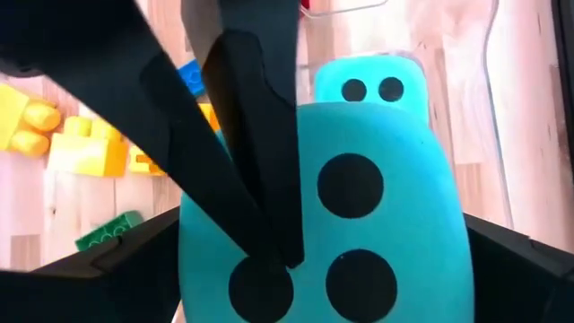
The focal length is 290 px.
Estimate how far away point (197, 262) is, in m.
0.08
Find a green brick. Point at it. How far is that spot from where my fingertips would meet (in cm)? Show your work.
Where the fingertips would meet: at (315, 212), depth ≈ 10.9 cm
Green brick: at (128, 219), depth ≈ 29.1 cm
Ahead = object depth - fingertip depth = 29.1 - 10.9 = 18.2 cm
Right of the fingertips ≈ -17.0 cm
Down from the fingertips ≈ 3.8 cm
Total distance = sqrt(ahead^2 + right^2 + down^2) = sqrt(18.2^2 + (-17.0)^2 + 3.8^2) = 25.2 cm
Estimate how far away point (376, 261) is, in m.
0.08
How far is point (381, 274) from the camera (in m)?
0.08
